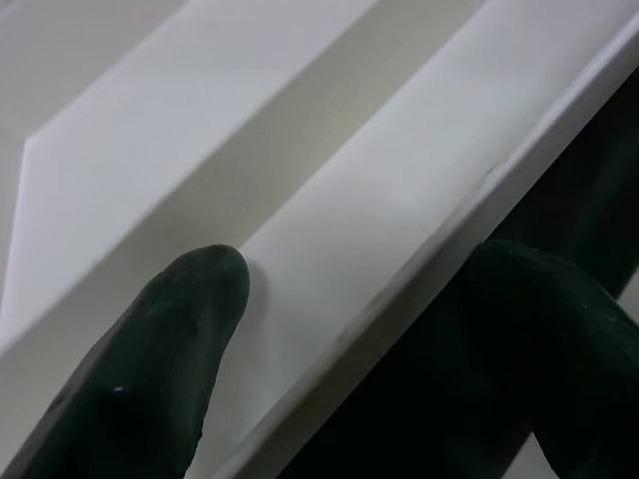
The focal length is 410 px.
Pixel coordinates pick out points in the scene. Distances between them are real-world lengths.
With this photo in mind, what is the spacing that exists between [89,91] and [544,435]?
8.03 inches

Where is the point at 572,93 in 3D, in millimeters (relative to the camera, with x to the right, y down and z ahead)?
(55, -32, 89)

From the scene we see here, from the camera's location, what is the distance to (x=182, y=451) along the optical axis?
62 millimetres

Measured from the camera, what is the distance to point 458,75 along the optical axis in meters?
0.13

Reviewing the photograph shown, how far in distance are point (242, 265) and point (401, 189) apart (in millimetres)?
56

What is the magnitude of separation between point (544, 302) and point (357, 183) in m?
0.07

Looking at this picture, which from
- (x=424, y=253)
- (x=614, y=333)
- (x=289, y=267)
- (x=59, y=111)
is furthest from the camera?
(x=59, y=111)

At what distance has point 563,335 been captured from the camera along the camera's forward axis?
2.55 inches

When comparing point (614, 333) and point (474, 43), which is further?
point (474, 43)

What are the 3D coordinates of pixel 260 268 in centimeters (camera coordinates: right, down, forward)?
(-1.9, 0.9, 11.4)

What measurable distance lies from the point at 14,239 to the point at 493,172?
0.499 feet

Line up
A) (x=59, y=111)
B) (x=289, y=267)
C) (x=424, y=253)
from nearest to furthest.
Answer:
1. (x=424, y=253)
2. (x=289, y=267)
3. (x=59, y=111)

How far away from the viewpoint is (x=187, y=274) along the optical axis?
0.07m

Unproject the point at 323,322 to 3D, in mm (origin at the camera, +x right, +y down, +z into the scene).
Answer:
(0, 22, 103)

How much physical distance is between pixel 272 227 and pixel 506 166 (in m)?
0.07

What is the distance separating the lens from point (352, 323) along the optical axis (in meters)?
0.07

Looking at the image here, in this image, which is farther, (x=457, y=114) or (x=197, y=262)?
(x=457, y=114)

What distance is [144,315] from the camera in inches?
2.38

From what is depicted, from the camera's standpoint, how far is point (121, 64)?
17.7 centimetres

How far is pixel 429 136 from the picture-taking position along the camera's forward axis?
0.417 ft

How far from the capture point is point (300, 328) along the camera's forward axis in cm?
10.3

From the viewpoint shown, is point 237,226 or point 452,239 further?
point 237,226
